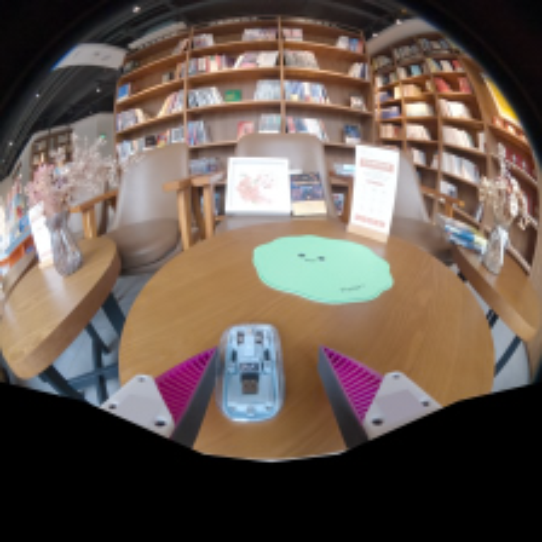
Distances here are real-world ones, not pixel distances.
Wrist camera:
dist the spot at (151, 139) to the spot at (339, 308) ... 231.3 cm
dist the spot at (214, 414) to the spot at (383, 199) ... 49.9 cm
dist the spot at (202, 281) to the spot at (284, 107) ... 183.3 cm
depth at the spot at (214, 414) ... 14.8 cm
